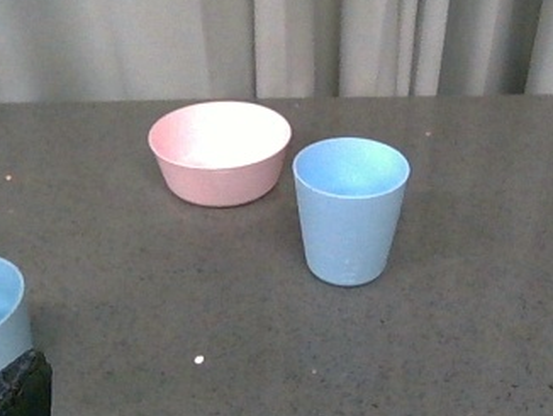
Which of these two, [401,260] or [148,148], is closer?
[401,260]

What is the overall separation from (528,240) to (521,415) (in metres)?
0.179

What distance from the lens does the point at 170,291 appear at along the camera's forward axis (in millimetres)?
472

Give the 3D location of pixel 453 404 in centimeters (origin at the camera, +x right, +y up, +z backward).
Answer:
(10.1, -11.3, -38.5)

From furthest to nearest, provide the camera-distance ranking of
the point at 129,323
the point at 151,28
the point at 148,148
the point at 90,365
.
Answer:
the point at 151,28, the point at 148,148, the point at 129,323, the point at 90,365

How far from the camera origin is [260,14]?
690mm

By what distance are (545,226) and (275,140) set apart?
0.771 ft

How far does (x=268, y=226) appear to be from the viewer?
53.8cm

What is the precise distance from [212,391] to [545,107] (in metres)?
0.514

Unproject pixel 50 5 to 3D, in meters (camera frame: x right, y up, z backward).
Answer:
(-0.240, 0.214, -0.713)

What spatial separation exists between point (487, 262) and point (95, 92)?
481 millimetres

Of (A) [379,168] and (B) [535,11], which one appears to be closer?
(A) [379,168]

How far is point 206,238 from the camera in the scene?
52.5cm

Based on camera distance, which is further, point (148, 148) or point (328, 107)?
point (328, 107)

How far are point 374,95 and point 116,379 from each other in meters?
0.456

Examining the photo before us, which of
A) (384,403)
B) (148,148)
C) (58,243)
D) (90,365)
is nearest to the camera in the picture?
(384,403)

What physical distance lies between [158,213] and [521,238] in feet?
0.949

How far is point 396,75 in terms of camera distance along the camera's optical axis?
73.3 centimetres

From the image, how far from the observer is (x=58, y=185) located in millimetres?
595

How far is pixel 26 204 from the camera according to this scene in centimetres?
56.8

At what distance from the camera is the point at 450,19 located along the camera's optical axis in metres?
0.707

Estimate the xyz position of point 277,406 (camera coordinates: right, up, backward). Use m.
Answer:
(0.000, -0.113, -0.384)

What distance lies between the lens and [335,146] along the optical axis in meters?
0.480
